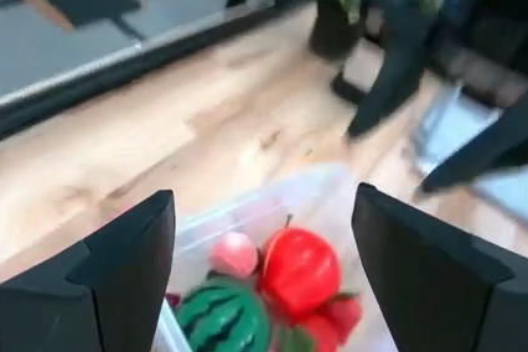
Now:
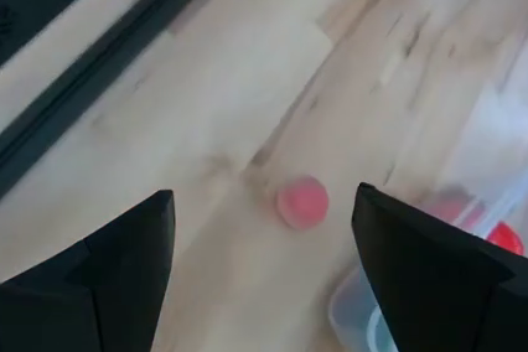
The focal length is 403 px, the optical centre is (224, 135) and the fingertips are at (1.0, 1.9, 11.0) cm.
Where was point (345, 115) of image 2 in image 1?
[200, 179]
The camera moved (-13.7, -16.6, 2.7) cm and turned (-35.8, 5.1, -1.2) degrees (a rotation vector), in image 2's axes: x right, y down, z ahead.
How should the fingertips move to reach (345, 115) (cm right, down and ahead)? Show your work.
Same point in image 1: (200, 179)
Lens distortion: small
Corrected for the turn = (200, 179) rotated by (35.8, -5.1, 1.2) degrees = (158, -96)
Disparity in y = -96 - 115 = -211 px
Pixels from centre = -96 - 135 = -231 px
Depth = (focal length * move down - pixels from centre * move ahead) / disparity = (403 * (-16.6) - (-231) * 2.7) / (-211) = (-6689.8 - (-623.7)) / (-211) = -6066.1 / (-211) = 28.7 cm
Right of the camera = (x - centre x) * depth / focal length = (345 - 224) * 28.7 / 403 = 8.6 cm
Down from the camera = (y - centre y) * depth / focal length = (115 - 135) * 28.7 / 403 = -1.4 cm
From the fingertips = (right, down, depth) - fingertips = (8.6, -1.4, 28.7) - (1.0, 1.9, 11.0) = (7.6, -3.3, 17.7) cm
Between the fingers? no
